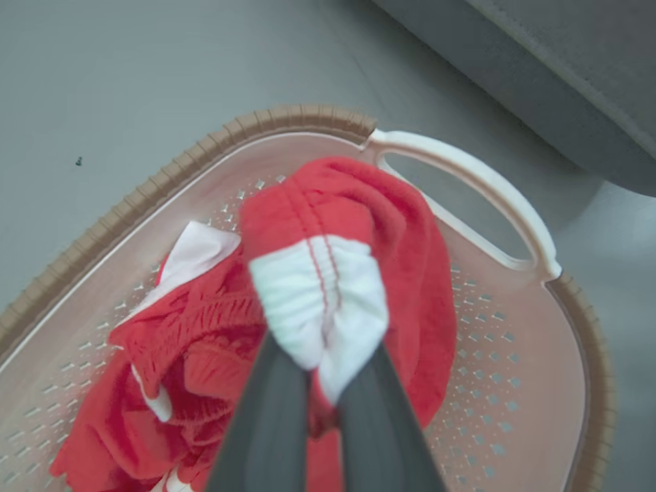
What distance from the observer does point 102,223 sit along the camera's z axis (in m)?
0.139

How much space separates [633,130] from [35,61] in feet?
1.725

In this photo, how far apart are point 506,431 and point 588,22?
0.855ft

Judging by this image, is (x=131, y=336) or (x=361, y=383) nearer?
(x=361, y=383)

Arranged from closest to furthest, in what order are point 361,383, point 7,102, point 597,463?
point 361,383
point 597,463
point 7,102

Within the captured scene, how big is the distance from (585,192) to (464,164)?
312 millimetres

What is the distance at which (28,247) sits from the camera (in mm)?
273

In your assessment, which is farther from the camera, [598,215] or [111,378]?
[598,215]

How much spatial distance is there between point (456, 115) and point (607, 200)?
0.195m

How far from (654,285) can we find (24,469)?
54.9cm

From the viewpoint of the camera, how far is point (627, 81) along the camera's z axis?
213 millimetres

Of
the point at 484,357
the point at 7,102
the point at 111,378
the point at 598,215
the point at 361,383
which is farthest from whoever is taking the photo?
the point at 598,215

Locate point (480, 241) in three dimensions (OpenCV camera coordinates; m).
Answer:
(0.082, -0.003, 0.178)

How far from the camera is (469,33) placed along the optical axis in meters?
0.275

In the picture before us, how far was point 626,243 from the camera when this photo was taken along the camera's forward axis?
0.353 metres

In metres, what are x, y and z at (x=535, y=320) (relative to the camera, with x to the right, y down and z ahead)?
(0.110, 0.039, 0.176)

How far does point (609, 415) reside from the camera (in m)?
0.145

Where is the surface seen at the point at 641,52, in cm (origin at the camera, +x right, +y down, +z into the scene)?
(20.0, -12.3, 19.7)

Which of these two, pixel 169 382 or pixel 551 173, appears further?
pixel 551 173

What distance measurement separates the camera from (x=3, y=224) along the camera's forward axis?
274 millimetres

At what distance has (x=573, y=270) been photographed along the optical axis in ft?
1.105

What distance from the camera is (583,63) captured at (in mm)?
225

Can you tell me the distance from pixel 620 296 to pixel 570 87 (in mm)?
231
